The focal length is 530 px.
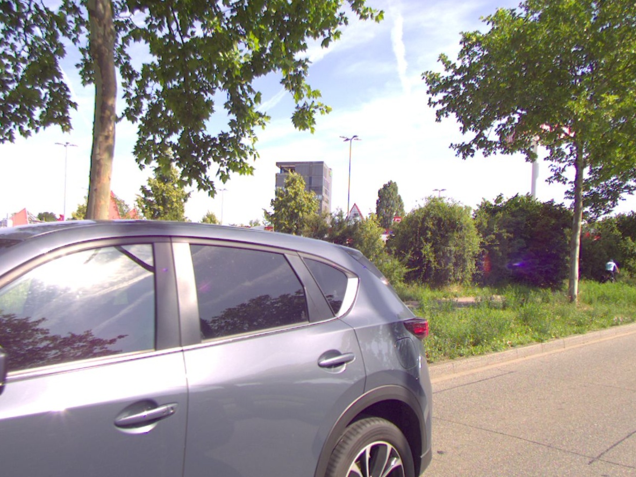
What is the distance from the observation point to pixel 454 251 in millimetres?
23323

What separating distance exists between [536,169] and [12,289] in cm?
8396

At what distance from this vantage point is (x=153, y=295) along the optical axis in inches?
91.7

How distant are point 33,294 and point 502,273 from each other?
1153 inches

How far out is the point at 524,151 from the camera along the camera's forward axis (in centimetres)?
1952

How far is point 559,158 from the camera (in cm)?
1691

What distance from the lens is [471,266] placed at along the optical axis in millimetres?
23366

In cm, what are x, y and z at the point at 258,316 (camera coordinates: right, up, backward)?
(-38, -47, -328)

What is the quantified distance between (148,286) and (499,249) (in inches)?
1048

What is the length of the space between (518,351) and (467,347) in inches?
43.2

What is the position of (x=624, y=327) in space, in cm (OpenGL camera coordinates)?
(704, -200, -1303)

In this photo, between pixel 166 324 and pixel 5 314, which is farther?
pixel 166 324

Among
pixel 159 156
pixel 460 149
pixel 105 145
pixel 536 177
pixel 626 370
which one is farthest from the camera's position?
pixel 536 177

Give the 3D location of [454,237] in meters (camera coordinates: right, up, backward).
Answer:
(5.72, -0.01, -23.49)

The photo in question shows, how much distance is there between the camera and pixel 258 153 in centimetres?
801

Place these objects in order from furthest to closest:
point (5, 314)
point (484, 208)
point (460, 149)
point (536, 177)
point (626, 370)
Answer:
point (536, 177) → point (484, 208) → point (460, 149) → point (626, 370) → point (5, 314)

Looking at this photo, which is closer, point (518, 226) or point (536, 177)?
point (518, 226)

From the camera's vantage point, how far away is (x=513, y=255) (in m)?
31.0

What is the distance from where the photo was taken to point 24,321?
2.93 m

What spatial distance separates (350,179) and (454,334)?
41.9 metres

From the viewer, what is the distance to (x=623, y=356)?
30.5 ft

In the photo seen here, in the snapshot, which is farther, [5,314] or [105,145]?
[105,145]

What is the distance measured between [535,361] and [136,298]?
7.81 m
